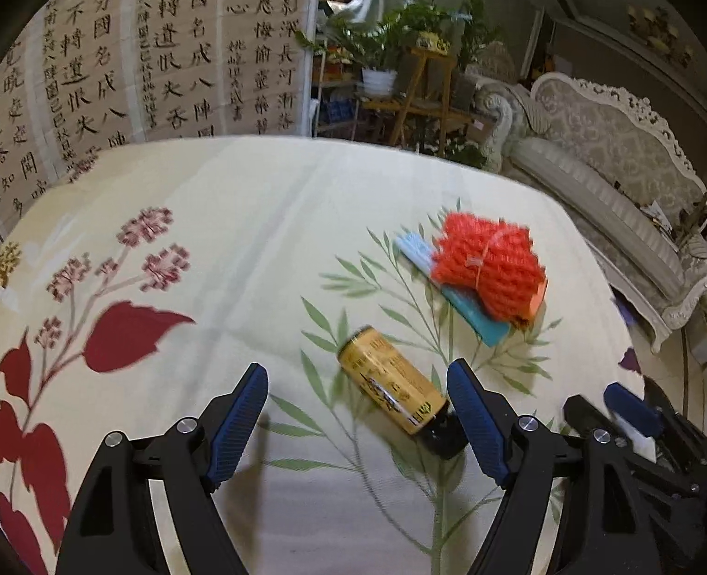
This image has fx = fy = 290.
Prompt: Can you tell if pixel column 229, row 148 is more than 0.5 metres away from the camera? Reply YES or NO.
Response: NO.

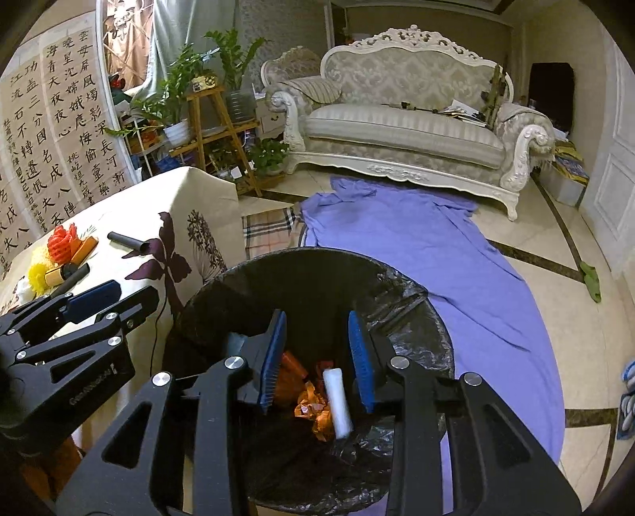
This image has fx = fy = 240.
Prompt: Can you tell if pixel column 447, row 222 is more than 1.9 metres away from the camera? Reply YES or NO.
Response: NO.

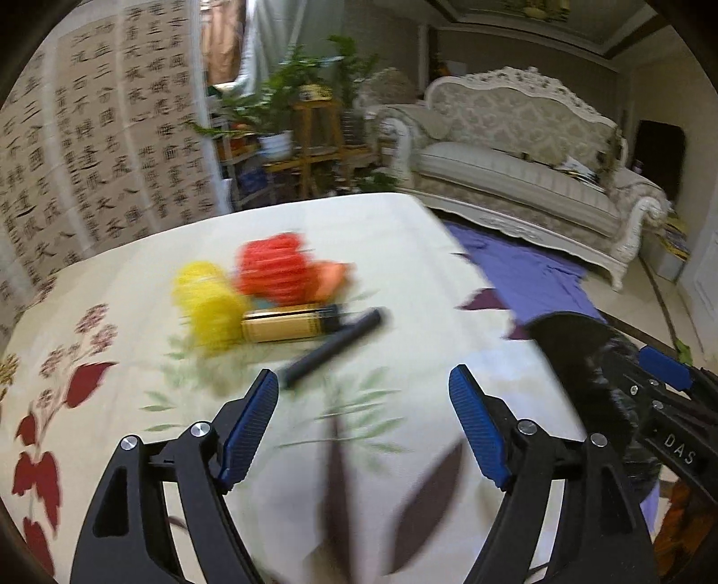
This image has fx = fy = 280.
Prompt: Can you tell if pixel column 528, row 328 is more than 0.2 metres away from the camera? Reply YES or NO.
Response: YES.

